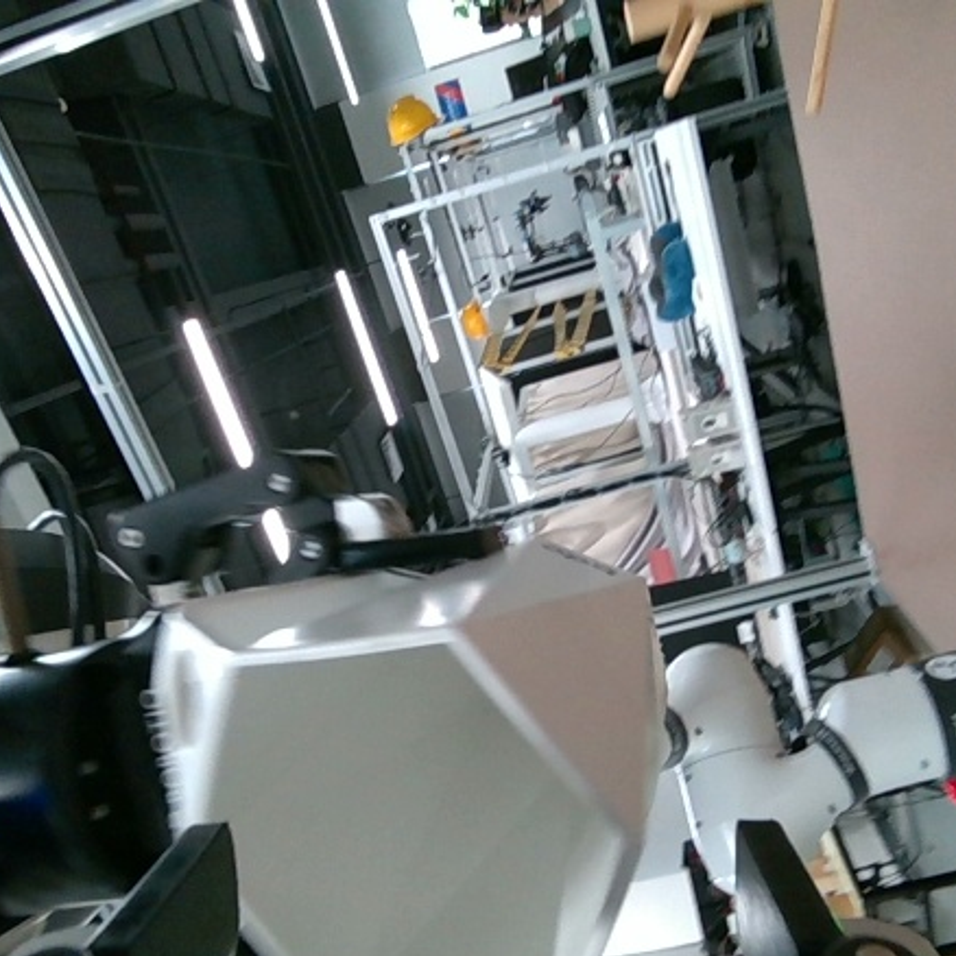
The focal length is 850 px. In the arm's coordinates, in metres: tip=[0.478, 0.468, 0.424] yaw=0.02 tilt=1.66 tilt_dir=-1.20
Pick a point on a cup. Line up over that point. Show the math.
Cup: at (404, 806)
Spot straight below the gripper: (600, 810)
Gap right in the image ≈ 0.003 m
Gap up in the image ≈ -0.015 m
Image right, in the arm's axes = (cos(yaw), sin(yaw)) = (cos(0.02), sin(0.02)) = (1.000, 0.020)
Image up, in the arm's axes = (-sin(yaw), cos(yaw)) = (-0.020, 1.000)
Move = gap right × image right + gap up × image up = 0.003 × (1.000, 0.020) + (-0.015) × (-0.020, 1.000) = (0.003, -0.015) m
New position = tip + move = (0.478, 0.468) + (0.003, -0.015) = (0.481, 0.453) m
Length of the move = √(0.003² + (-0.015)²) = 0.015 m
Already lined up (within 0.02 m)? 0.015 < 0.02, so yes
